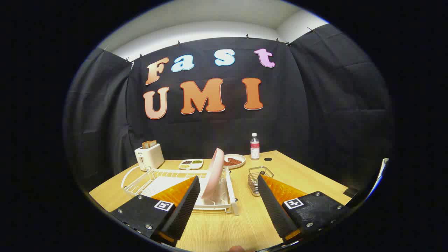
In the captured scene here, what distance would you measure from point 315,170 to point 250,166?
711mm

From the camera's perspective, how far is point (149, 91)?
0.76 metres

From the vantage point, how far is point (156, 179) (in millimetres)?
437

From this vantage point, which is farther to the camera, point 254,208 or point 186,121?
point 186,121

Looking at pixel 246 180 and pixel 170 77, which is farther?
pixel 170 77

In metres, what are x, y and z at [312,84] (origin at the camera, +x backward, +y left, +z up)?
(-0.702, -0.748, 0.459)

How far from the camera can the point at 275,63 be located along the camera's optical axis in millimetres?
783

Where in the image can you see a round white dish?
(243, 161)

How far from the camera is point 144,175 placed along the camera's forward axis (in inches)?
14.60

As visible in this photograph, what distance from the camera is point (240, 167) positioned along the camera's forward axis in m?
0.59

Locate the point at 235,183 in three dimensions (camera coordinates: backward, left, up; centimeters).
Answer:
(-42.2, -3.8, -24.9)

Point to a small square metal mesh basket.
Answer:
[253,183]

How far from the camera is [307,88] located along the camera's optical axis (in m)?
0.77

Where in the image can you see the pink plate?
(213, 174)

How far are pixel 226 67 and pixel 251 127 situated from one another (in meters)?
0.58

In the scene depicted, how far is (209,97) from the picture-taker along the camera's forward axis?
31.34 inches

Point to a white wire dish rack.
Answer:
[157, 181]

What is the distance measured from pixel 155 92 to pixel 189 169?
73.6cm

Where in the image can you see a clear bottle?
(255, 146)

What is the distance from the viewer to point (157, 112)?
0.79 m

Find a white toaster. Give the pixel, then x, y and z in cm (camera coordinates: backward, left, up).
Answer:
[149,156], at (-53.3, 43.4, -17.0)

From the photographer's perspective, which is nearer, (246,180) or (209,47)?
(246,180)

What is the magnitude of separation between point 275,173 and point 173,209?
49.2 cm
